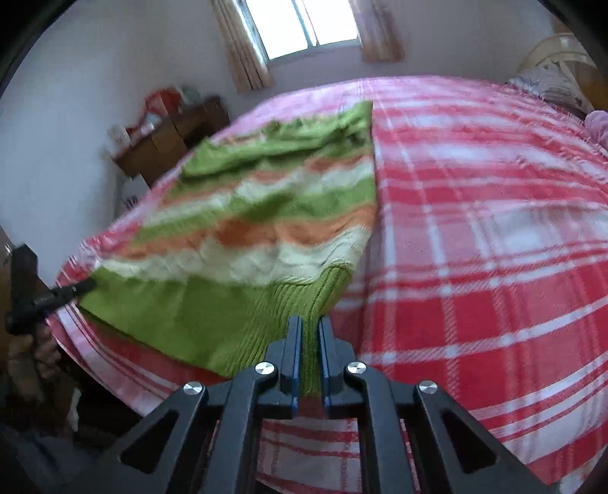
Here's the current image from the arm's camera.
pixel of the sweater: [247, 243]
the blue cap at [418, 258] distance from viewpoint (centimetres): Blue cap not visible.
